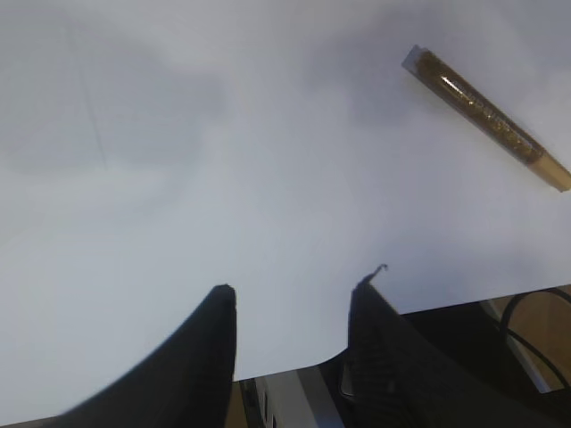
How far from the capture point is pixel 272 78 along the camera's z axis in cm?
24.4

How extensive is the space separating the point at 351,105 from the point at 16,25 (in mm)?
177

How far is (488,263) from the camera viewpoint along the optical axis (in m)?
0.29

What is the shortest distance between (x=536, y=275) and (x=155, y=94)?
0.27 metres

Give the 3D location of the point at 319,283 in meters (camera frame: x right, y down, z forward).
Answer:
(0.021, 0.054, 0.277)

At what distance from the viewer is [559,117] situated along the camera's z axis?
0.28 metres

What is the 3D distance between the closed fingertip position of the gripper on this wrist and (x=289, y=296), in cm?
15.8

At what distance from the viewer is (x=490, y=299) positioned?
0.30 metres

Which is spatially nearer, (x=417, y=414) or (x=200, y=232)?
(x=417, y=414)

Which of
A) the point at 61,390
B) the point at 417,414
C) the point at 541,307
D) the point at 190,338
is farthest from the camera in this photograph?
the point at 541,307

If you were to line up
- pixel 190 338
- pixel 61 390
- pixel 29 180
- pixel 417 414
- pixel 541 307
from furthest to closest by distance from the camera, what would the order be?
pixel 541 307
pixel 61 390
pixel 29 180
pixel 190 338
pixel 417 414

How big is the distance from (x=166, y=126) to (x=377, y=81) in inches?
4.82

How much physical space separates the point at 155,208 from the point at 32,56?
0.10m

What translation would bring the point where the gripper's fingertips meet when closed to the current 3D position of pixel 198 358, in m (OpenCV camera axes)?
(-0.018, -0.002, -0.039)

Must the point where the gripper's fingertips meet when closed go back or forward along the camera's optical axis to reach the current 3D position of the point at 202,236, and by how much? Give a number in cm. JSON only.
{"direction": "forward", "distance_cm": 13.7}

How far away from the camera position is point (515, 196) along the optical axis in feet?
0.94

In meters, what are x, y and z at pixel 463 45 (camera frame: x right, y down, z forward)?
(0.103, -0.089, 0.257)

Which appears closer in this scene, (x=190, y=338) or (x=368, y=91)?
(x=190, y=338)

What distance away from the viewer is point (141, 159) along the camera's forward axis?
0.24m

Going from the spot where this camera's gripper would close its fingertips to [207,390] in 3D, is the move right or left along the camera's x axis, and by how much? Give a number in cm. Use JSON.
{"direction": "left", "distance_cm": 1.7}

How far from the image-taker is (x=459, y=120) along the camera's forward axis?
0.879ft

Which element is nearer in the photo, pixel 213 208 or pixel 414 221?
pixel 213 208

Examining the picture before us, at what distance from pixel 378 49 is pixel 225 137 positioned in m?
0.10

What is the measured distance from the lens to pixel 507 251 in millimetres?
294

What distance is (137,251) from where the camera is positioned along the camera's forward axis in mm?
253

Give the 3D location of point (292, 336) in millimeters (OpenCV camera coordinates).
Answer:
(4, 88, 282)

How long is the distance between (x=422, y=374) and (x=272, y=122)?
0.628 feet
